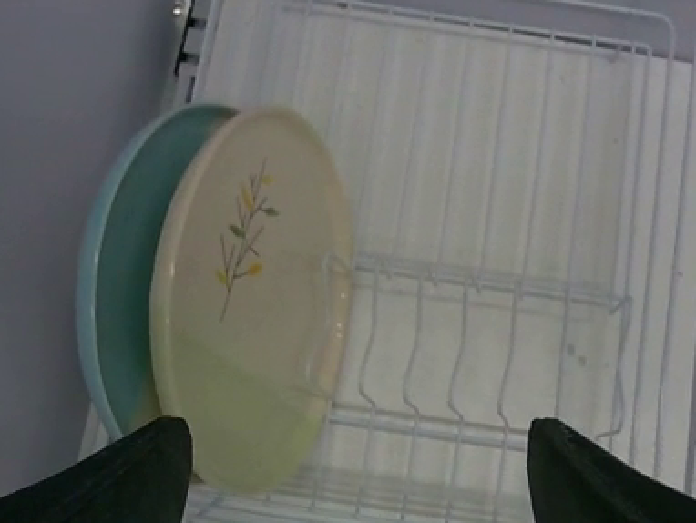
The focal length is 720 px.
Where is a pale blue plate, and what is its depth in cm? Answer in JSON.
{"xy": [117, 250], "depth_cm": 30.2}
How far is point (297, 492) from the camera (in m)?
0.49
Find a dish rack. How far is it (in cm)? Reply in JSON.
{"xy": [507, 70], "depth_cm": 53.0}
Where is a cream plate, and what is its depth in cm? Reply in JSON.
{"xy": [252, 277], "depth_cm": 36.6}
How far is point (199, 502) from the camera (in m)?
0.49
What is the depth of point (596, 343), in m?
0.50
